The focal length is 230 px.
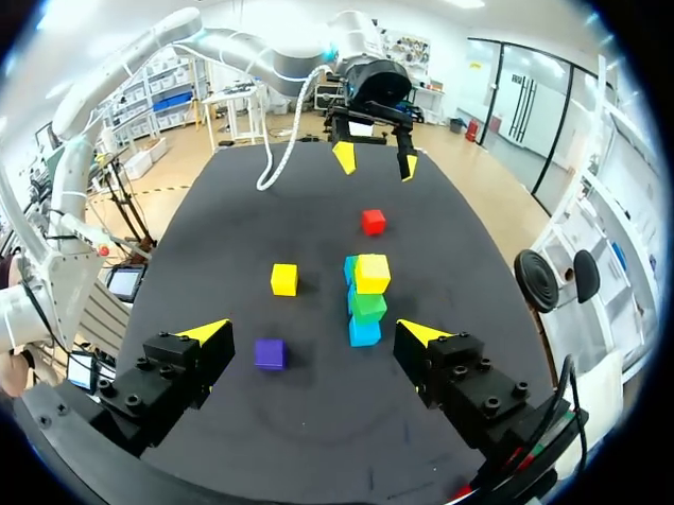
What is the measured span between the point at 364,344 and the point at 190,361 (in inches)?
8.68

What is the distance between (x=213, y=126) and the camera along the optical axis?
2.892 m

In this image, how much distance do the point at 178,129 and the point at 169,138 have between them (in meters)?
0.425

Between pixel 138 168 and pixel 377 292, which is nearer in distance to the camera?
pixel 377 292

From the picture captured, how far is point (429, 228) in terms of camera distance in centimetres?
40.7

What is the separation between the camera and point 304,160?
0.539 meters

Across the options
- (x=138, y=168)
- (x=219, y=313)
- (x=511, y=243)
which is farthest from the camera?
(x=138, y=168)

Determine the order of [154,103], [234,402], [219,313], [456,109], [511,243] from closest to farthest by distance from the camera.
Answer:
[234,402], [219,313], [511,243], [154,103], [456,109]

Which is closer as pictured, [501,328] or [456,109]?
[501,328]

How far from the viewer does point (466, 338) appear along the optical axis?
0.072 meters

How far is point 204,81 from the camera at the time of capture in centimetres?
264.9

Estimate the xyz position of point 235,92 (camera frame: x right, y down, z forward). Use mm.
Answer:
(-969, -1563, 1612)

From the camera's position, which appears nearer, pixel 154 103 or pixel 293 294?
pixel 293 294

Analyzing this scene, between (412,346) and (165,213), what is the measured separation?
205.0 cm

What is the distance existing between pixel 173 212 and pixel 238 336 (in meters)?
1.798

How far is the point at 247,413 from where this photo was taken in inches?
7.26

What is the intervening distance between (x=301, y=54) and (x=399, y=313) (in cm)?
44.9

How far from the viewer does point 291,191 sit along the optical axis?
44.6cm

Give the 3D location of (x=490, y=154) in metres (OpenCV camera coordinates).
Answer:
(2.907, -1.774, 3.158)

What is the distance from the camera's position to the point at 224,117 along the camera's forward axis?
3.087 m

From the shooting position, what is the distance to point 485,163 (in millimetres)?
2740

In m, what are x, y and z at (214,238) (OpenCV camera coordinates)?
(-0.209, -0.024, 0.345)

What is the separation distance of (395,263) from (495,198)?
2.505m
